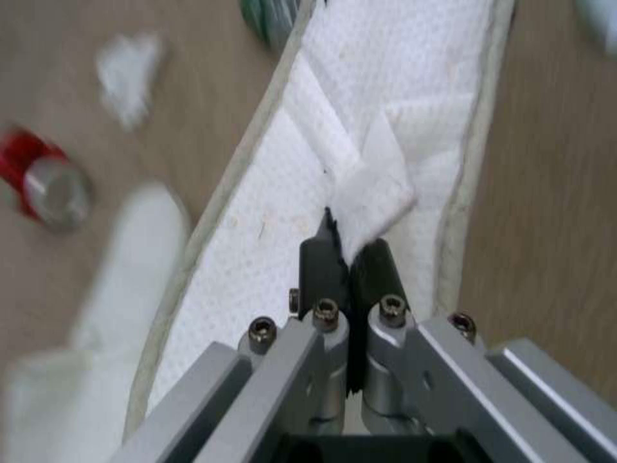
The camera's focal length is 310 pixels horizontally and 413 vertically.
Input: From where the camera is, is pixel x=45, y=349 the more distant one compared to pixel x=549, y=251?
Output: yep
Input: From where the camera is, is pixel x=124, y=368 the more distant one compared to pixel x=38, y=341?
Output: nope
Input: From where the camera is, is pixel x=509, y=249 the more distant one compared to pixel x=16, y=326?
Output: nope
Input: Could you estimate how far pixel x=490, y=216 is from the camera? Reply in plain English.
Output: Depth: 32.5 cm.
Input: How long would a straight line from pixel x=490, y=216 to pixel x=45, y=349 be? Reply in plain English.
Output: It comes to 50.2 cm.
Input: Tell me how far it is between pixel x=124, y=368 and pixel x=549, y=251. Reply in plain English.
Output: They're about 42.4 cm apart.
